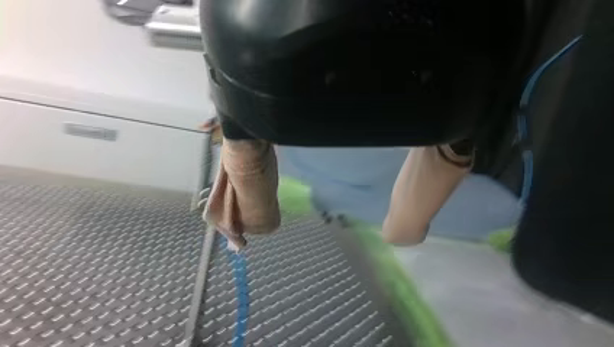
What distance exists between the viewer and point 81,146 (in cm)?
105.2

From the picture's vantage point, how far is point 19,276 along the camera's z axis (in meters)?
0.368

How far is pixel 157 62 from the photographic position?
1.260 metres

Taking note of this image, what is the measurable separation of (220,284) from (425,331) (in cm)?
20.5

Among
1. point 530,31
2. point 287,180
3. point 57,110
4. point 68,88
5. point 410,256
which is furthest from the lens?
point 68,88

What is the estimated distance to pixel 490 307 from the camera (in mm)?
540

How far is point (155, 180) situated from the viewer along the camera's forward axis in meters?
1.100

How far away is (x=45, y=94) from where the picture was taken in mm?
1097

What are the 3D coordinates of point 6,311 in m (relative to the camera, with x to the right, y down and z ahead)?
(-0.224, 0.091, 0.321)

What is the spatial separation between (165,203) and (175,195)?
0.044 metres

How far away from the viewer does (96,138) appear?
1.055 metres

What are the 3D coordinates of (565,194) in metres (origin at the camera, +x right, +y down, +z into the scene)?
(0.383, 0.011, 0.668)

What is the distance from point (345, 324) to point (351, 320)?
0.013 metres

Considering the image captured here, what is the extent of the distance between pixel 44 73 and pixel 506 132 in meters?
1.266

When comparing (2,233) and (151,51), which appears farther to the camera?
(151,51)

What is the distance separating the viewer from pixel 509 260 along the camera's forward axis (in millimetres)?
742

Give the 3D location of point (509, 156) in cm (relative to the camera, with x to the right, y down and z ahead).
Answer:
(51.7, -8.0, 115.8)

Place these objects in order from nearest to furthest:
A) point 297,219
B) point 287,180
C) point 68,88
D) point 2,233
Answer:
point 2,233 → point 297,219 → point 287,180 → point 68,88

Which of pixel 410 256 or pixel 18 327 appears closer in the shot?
pixel 18 327

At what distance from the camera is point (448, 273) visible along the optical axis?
1.998 feet

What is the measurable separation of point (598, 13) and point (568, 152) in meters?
0.223

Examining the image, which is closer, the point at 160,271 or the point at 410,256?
the point at 160,271

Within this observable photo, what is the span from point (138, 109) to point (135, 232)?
2.500ft
